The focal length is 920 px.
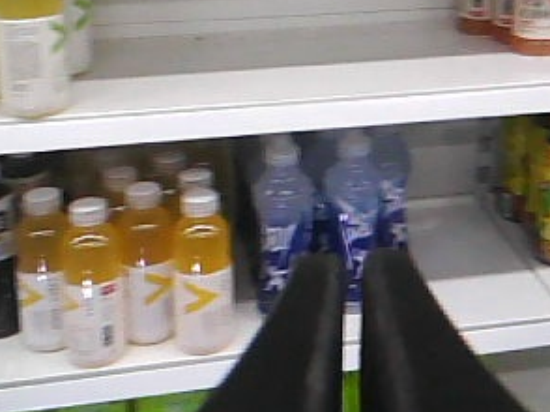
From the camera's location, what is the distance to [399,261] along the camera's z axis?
117 millimetres

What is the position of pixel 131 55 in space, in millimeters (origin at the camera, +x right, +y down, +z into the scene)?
(-178, -186, 1145)

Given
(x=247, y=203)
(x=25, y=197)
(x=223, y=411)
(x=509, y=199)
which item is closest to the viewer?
(x=223, y=411)

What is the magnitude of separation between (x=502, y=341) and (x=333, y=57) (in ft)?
1.303

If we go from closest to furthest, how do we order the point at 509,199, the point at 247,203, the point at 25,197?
the point at 25,197 < the point at 247,203 < the point at 509,199

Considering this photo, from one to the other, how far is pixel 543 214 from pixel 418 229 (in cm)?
19.1

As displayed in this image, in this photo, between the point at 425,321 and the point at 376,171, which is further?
the point at 376,171

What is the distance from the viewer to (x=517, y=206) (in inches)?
51.23

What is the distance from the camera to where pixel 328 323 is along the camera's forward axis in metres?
0.099

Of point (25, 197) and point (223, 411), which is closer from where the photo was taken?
point (223, 411)

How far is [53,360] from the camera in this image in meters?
1.094

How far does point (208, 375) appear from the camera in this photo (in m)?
1.086

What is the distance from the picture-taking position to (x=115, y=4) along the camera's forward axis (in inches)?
47.52

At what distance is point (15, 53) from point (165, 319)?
0.348 metres

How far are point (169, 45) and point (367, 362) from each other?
111.2 cm

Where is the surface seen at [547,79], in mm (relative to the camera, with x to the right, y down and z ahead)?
(307, -141, 1022)

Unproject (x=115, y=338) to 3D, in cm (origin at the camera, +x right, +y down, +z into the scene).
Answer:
(-17.8, 14.5, 108.0)

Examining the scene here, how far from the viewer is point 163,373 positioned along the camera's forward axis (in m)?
1.079

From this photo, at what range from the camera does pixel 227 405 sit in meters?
0.085

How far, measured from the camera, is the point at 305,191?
3.594ft

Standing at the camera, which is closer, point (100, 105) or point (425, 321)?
point (425, 321)

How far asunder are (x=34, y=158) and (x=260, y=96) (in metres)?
0.298

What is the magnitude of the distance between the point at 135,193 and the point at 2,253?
0.557ft
